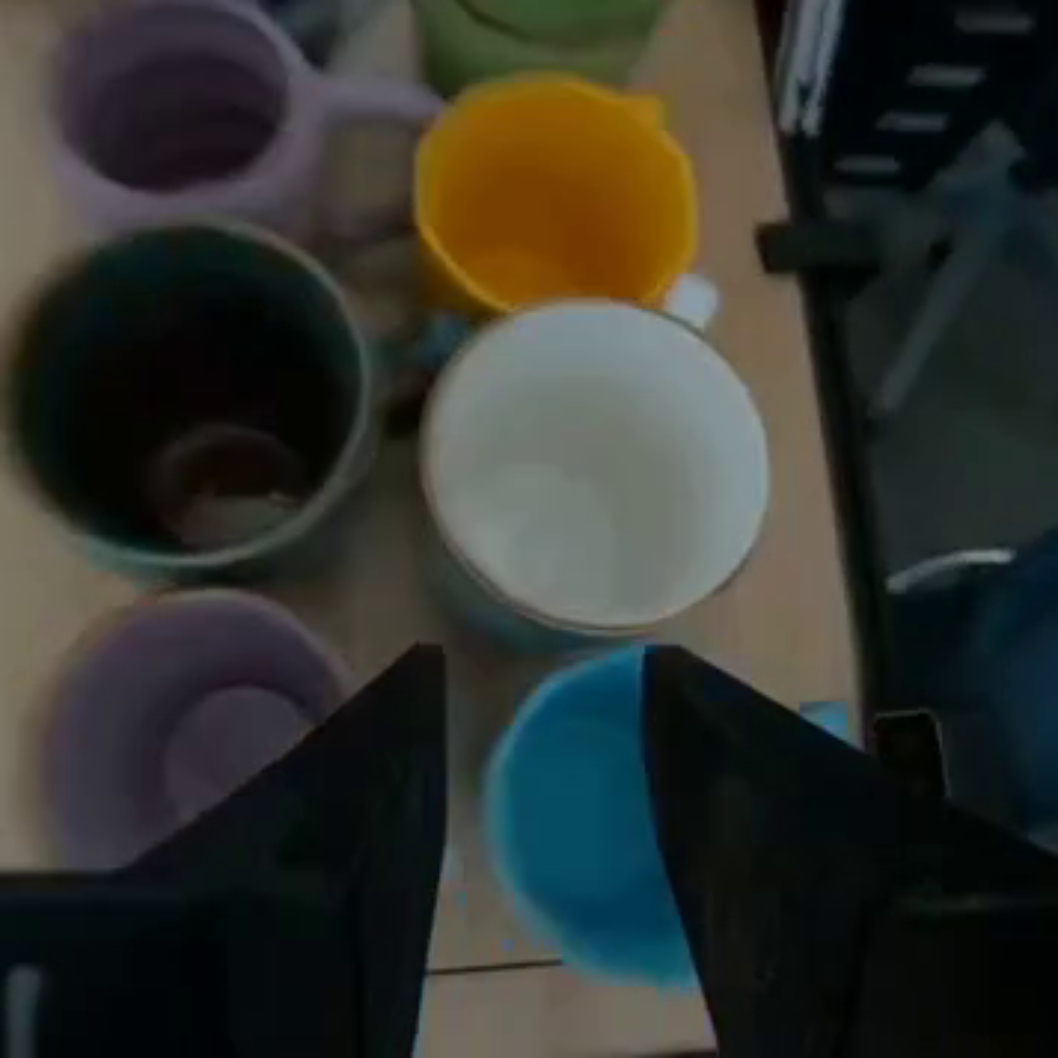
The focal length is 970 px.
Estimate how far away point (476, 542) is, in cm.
24.2
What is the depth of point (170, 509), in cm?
34.3
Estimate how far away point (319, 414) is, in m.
0.317
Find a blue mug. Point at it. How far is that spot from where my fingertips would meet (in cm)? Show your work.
Where the fingertips would meet: pixel (563, 701), depth ≈ 11.0 cm
Blue mug: pixel (592, 860), depth ≈ 26.3 cm
Ahead = object depth - fingertip depth = 26.3 - 11.0 = 15.3 cm
Right of the fingertips ≈ 2.3 cm
Down from the fingertips ≈ 7.1 cm
Straight-line distance = √(ahead² + right² + down²) = √(15.3² + 2.3² + 7.1²) = 17.0 cm
